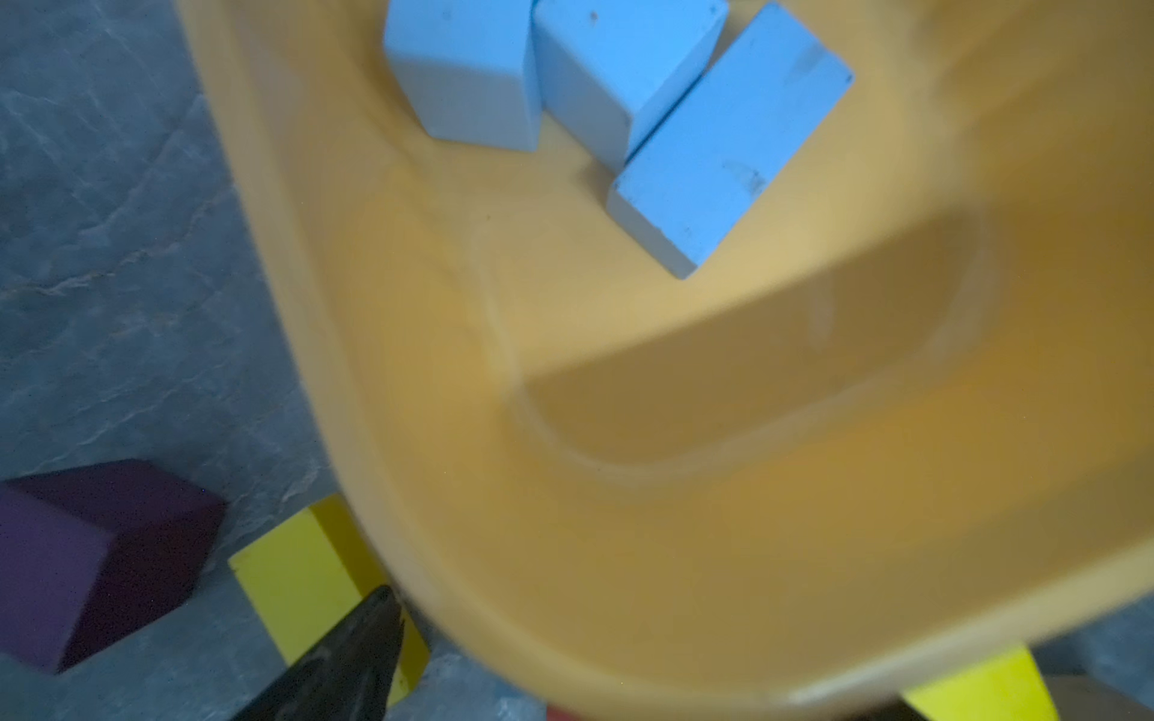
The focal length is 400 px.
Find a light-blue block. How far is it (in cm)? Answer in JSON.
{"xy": [743, 121], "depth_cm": 9.8}
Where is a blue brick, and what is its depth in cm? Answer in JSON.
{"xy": [458, 46], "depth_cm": 8.4}
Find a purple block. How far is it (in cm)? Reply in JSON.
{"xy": [110, 529], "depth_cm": 8.5}
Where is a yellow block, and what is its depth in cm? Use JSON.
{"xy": [306, 572], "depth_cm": 9.8}
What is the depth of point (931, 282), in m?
0.11
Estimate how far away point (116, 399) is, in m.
0.11
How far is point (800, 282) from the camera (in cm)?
11.2
